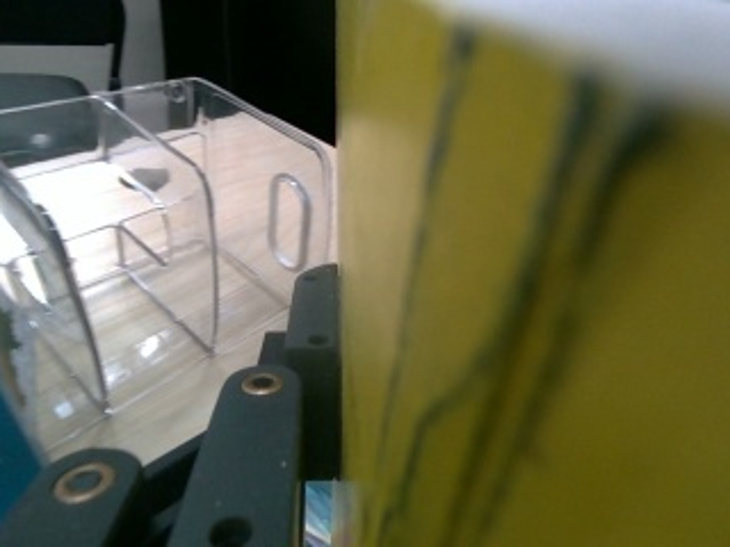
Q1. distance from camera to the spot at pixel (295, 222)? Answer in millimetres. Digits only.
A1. 360

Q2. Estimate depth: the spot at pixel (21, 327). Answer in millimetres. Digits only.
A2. 319

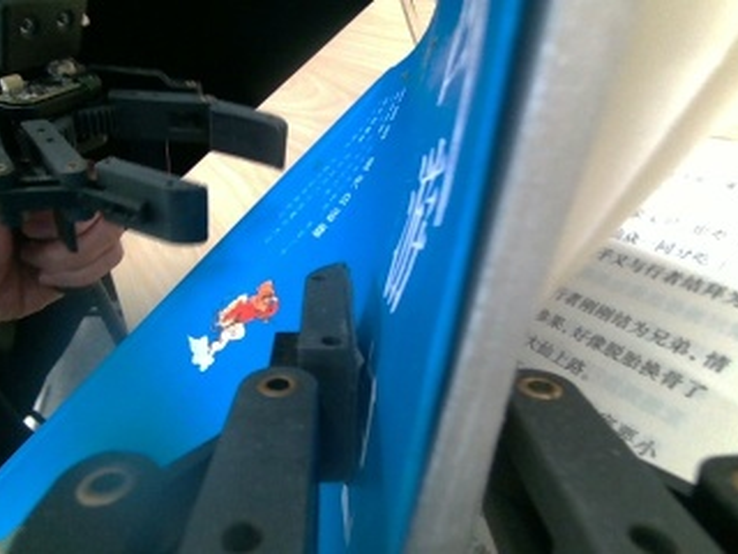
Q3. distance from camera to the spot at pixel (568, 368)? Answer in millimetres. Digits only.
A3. 202

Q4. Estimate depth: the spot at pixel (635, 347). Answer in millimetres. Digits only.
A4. 195

